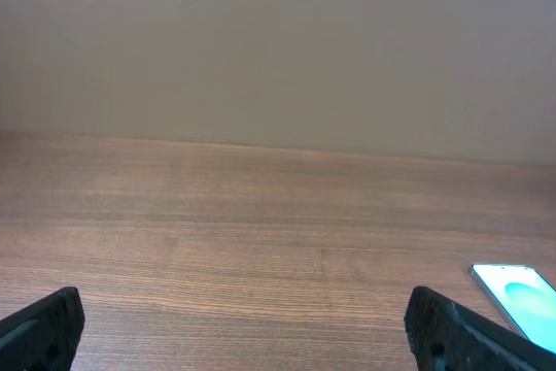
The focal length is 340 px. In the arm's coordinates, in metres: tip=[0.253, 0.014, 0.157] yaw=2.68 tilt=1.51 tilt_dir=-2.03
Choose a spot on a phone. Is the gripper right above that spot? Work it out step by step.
Phone: pixel (539, 313)
Going straight down, the gripper lands: below the image
Offset right in the image: about 0.283 m
Offset up in the image: about 0.144 m
Image right, in the arm's axes = (cos(yaw), sin(yaw)) = (cos(2.68), sin(2.68)) = (-0.895, 0.445)
Image up, in the arm's axes = (-sin(yaw), cos(yaw)) = (-0.445, -0.895)
Move = offset right * image right + offset up * image up = 0.283 * (-0.895, 0.445) + 0.144 * (-0.445, -0.895) = (-0.317, -0.003) m
New position = tip + move = (0.253, 0.014) + (-0.317, -0.003) = (-0.064, 0.011) m
Length of the move = sqrt((-0.317)^2 + (-0.003)^2) = 0.317 m
Lined up (within 0.02 m)? 0.317 >= 0.02, so no
